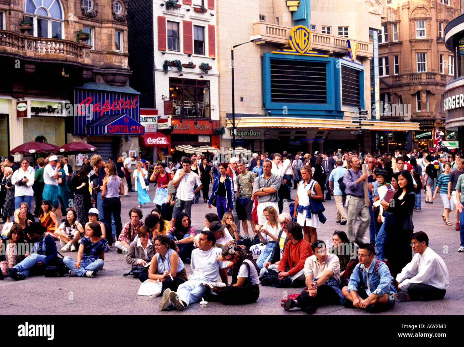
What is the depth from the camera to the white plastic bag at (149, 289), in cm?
795.7
